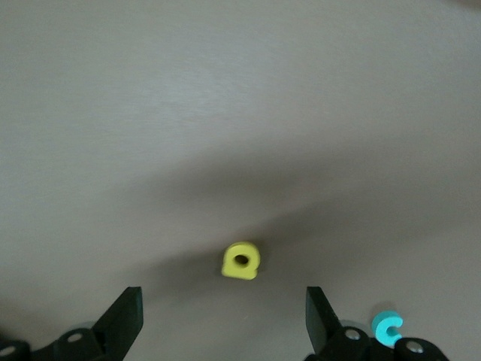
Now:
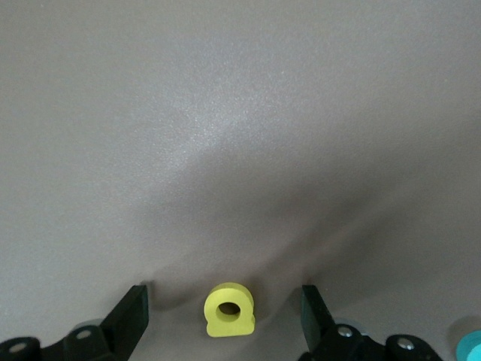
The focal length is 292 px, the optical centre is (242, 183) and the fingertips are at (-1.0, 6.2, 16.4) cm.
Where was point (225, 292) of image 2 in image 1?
[242, 247]
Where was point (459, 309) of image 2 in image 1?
[382, 295]
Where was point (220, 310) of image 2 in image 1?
[235, 259]
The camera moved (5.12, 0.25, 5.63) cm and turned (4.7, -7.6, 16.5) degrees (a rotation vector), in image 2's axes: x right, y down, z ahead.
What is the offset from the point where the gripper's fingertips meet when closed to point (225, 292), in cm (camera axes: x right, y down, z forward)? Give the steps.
Match in image 1: (242, 247)
Lens distortion: small
With the camera's turn undone = (242, 247) rotated by (-4.7, 7.6, -16.5) degrees = (303, 265)
Parallax in x = 303 − 225 = 78 px
Pixels from centre = 303 − 242 = 61 px
Depth = (focal length × move right − pixels from centre × move ahead) ÷ parallax = (292 × 5.12 − 61 × 5.63) ÷ 78 = (1495.04 − 343.43) ÷ 78 = 1151.61 ÷ 78 = 14.8 cm
Right of the camera = (x − centre x) × depth ÷ focal length = (225 − 242) × 14.8 ÷ 292 = -0.9 cm
Down from the camera = (y − centre y) × depth ÷ focal length = (292 − 183) × 14.8 ÷ 292 = 5.5 cm
Offset = (right, down, depth) − fingertips = (-0.9, 5.5, 14.8) − (-1.0, 6.2, 16.4) = (0.1, -0.7, -1.6) cm
Between the fingers? yes
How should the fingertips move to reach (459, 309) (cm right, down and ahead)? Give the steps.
Match in image 1: (382, 295)
Lens distortion: small
With the camera's turn undone = (382, 295) rotated by (-4.7, 7.6, -16.5) degrees = (472, 278)
Parallax in y = 278 − 309 = -31 px
Pixels from centre = 278 − 183 = 95 px
Depth = (focal length × move down − pixels from centre × move ahead) ÷ parallax = (292 × 0.25 − 95 × 5.63) ÷ (-31) = (73 − 534.85) ÷ (-31) = -461.85 ÷ (-31) = 14.9 cm
Right of the camera = (x − centre x) × depth ÷ focal length = (459 − 242) × 14.9 ÷ 292 = 11.1 cm
Down from the camera = (y − centre y) × depth ÷ focal length = (309 − 183) × 14.9 ÷ 292 = 6.4 cm
Offset = (right, down, depth) − fingertips = (11.1, 6.4, 14.9) − (-1.0, 6.2, 16.4) = (12.1, 0.2, -1.5) cm
Between the fingers? no
